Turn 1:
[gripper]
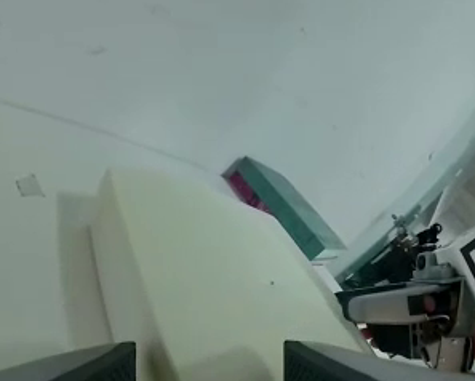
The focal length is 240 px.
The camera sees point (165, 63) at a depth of 0.316 metres.
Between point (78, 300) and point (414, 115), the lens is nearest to point (78, 300).
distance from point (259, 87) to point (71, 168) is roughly 0.333 metres
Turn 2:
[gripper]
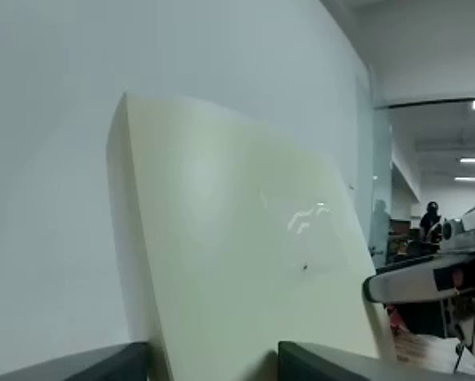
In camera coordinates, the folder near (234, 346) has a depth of 0.090 metres.
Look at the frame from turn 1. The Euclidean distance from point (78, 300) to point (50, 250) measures 0.047 metres.
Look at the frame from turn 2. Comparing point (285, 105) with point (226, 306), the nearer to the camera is point (226, 306).
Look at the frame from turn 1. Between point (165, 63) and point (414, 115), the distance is 0.926 metres.
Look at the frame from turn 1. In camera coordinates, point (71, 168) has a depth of 0.231 metres.
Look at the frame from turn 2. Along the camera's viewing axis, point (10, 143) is 0.340 metres out.
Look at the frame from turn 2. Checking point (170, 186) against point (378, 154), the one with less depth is point (170, 186).
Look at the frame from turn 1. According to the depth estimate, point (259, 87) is 0.424 metres from the camera.
